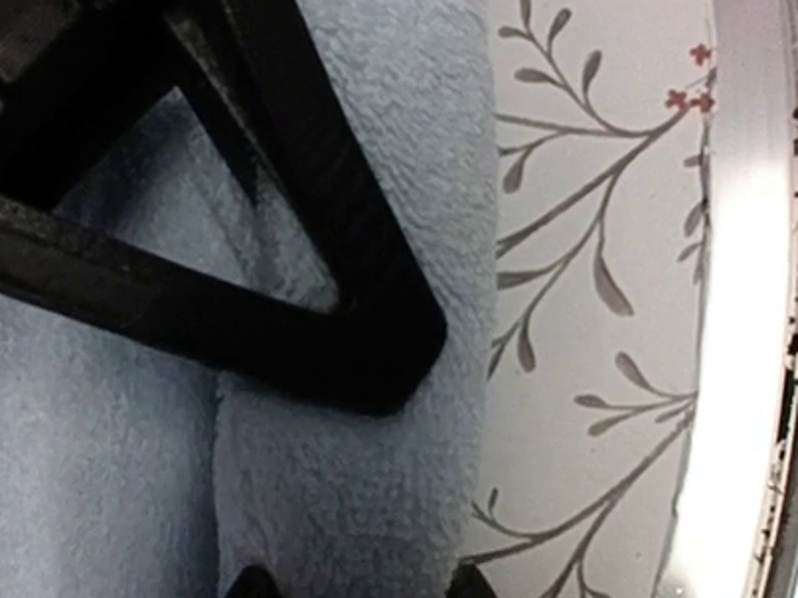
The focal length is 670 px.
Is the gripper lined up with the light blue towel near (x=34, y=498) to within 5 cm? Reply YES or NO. NO
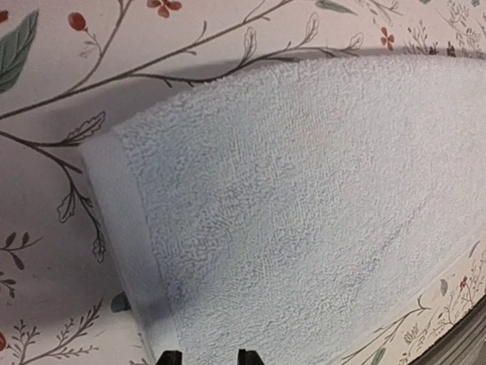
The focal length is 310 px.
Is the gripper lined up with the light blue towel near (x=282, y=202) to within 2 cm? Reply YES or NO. NO
